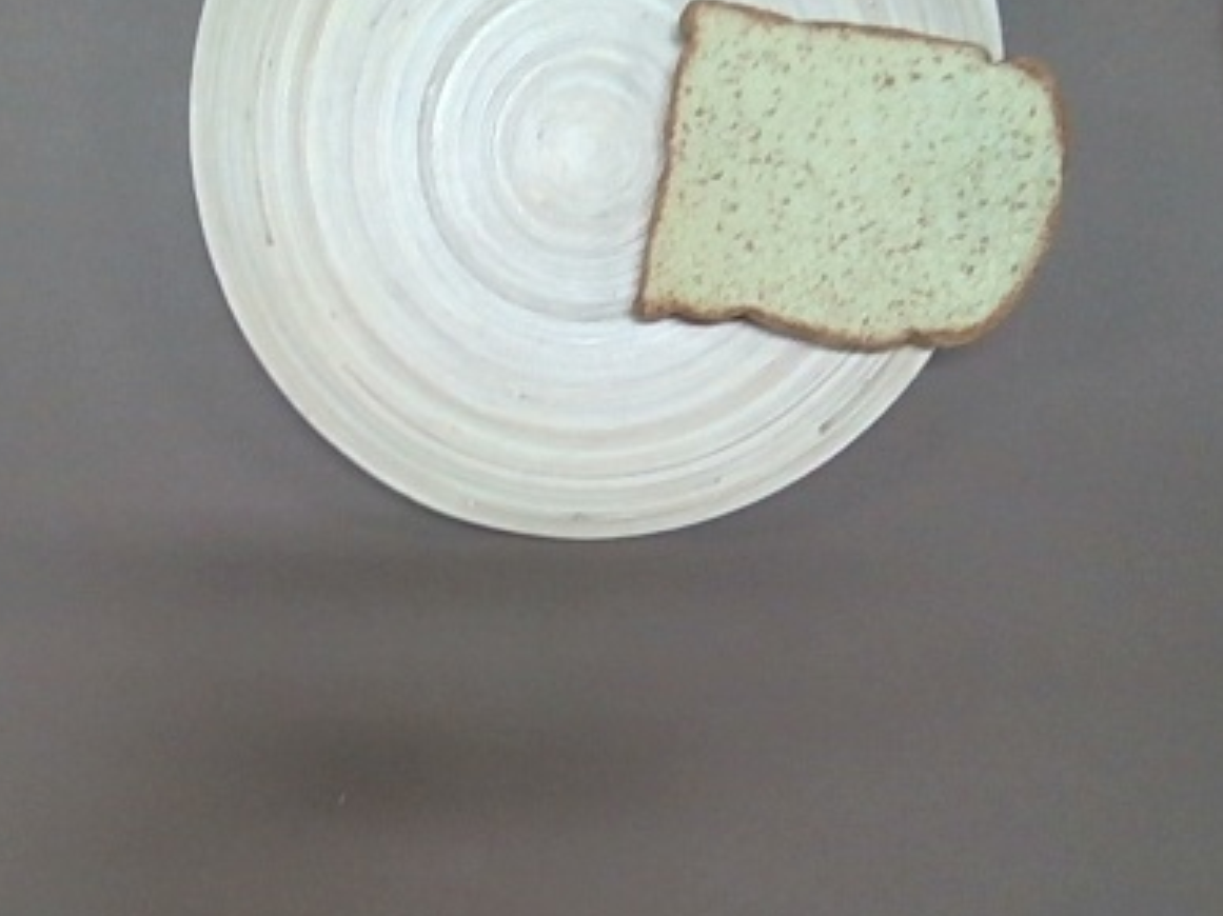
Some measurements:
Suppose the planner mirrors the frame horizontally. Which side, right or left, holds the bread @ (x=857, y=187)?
left
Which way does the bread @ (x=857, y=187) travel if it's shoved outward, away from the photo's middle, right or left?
right
